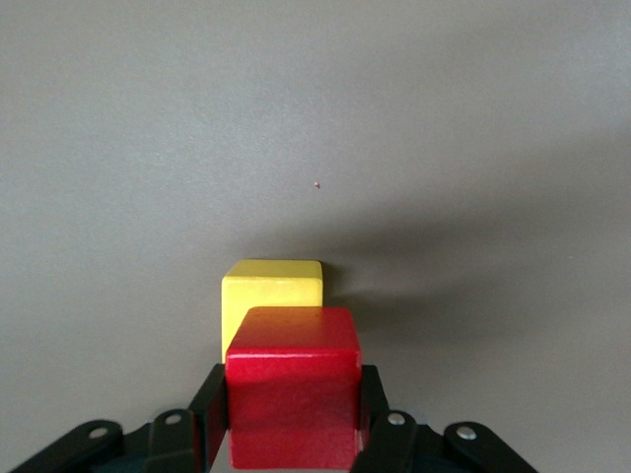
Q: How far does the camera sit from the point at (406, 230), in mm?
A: The camera is 229 mm from the point at (406, 230).
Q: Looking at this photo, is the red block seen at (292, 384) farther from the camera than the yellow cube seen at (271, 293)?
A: no
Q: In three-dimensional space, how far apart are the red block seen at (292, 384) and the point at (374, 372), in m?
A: Roughly 0.033 m.
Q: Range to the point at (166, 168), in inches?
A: 8.7 in.
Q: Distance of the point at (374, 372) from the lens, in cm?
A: Roughly 15.0 cm.
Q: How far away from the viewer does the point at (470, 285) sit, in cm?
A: Looks like 23.5 cm.
